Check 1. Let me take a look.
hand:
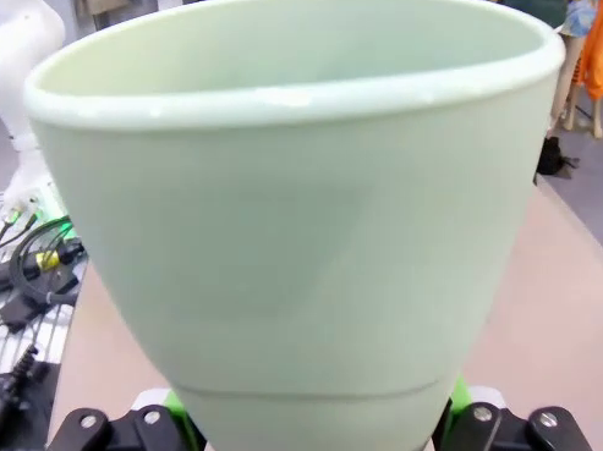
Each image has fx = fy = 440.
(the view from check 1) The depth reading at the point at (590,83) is 226 cm.
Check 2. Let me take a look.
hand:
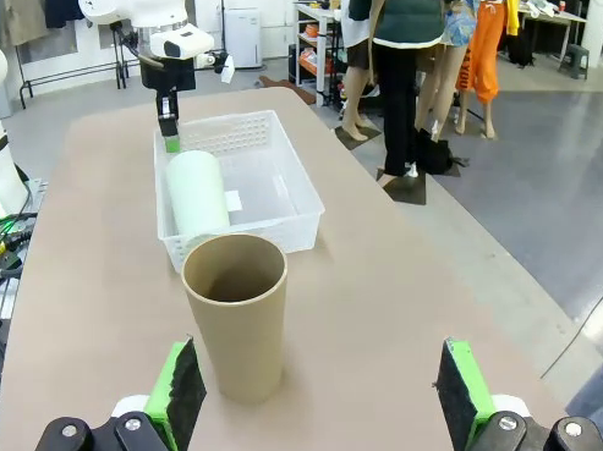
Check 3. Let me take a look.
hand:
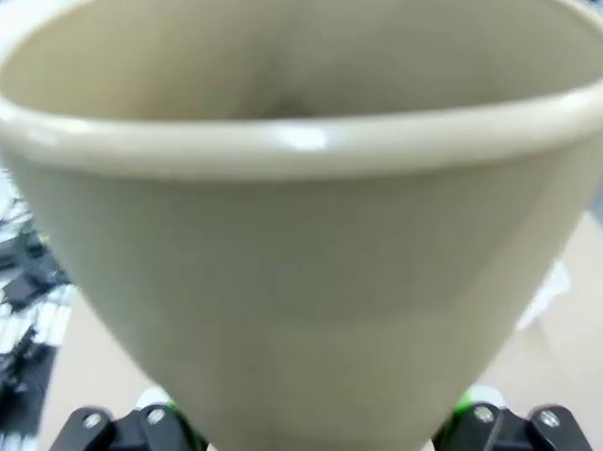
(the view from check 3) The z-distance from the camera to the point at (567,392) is 31 cm.
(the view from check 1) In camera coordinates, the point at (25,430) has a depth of 45 cm.
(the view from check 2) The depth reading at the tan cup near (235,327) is 34 cm.
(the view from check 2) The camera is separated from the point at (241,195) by 72 cm.
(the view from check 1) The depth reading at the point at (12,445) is 43 cm.
